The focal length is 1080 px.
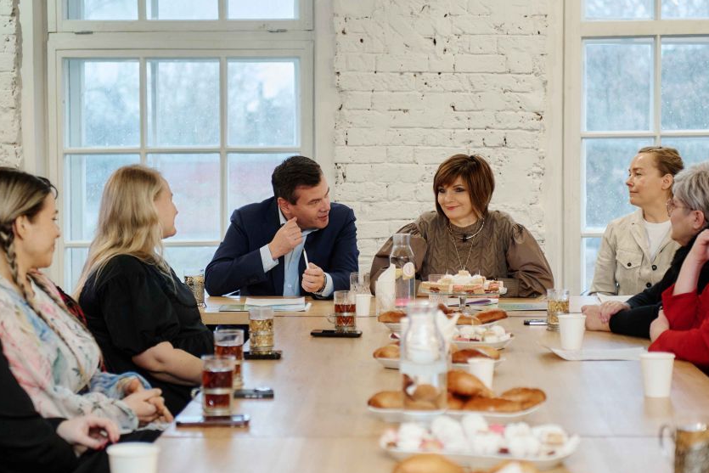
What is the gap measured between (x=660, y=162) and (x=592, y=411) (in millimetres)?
3168

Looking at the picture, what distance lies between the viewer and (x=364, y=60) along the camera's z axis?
5.64 m

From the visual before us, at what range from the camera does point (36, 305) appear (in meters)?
2.78

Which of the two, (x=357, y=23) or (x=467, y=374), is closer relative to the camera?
(x=467, y=374)

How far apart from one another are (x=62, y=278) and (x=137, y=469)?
464 centimetres

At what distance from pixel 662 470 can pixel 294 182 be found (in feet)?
10.6

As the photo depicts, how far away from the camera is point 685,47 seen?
567 centimetres

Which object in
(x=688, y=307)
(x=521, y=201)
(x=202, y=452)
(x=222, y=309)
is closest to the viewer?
(x=202, y=452)

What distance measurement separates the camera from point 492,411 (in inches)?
77.9

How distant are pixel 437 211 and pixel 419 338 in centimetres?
302

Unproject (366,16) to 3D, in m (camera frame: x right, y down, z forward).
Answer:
(0.06, -1.14, 5.63)

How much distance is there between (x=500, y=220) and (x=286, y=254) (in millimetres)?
989

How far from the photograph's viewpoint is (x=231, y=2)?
19.2ft

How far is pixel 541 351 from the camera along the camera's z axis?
299 cm

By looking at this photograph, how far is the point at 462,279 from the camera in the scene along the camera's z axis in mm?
4193

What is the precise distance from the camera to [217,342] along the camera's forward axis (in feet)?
7.55

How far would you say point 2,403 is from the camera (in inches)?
82.4

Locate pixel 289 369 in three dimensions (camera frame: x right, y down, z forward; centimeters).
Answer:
(-16, 34, 274)

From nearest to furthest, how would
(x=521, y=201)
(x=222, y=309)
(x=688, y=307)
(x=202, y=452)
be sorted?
(x=202, y=452), (x=688, y=307), (x=222, y=309), (x=521, y=201)

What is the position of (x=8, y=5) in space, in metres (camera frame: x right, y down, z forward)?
(-1.81, -1.21, 5.78)

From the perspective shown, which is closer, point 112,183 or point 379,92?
point 112,183

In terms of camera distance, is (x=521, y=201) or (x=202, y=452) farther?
(x=521, y=201)

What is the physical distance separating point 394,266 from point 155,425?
4.34ft
